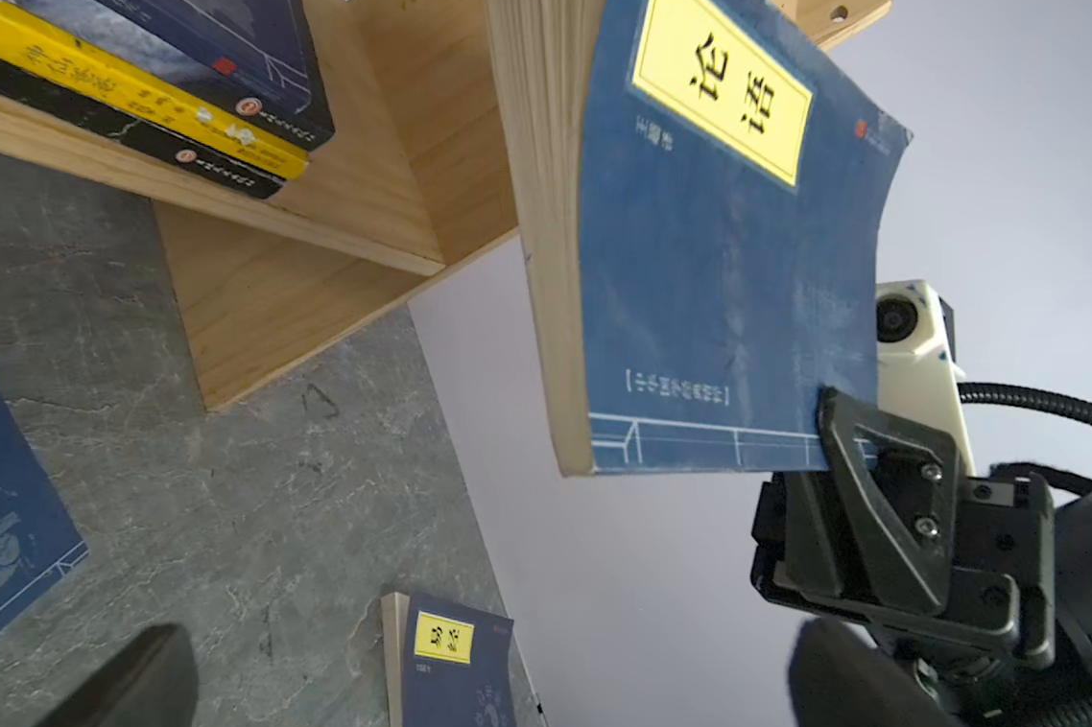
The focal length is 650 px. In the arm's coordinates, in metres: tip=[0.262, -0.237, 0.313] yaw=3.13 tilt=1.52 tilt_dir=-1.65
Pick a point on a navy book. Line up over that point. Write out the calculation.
Navy book: at (714, 205)
Where the gripper would land: below the picture
Error right in the picture ≈ 0.027 m
Error up in the picture ≈ 0.118 m
Picture right, in the arm's axes = (cos(yaw), sin(yaw)) = (cos(3.13), sin(3.13)) = (-1.000, 0.012)
Picture up, in the arm's axes = (-sin(yaw), cos(yaw)) = (-0.012, -1.000)
Move = error right × picture right + error up × picture up = 0.027 × (-1.000, 0.012) + 0.118 × (-0.012, -1.000) = (-0.028, -0.118) m
Goal = tip + move = (0.262, -0.237) + (-0.028, -0.118) = (0.234, -0.355) m
Distance to move = √((-0.028)² + (-0.118)²) = 0.121 m
Lined up before moving (within 0.02 m)? 0.121 ≥ 0.02, so no
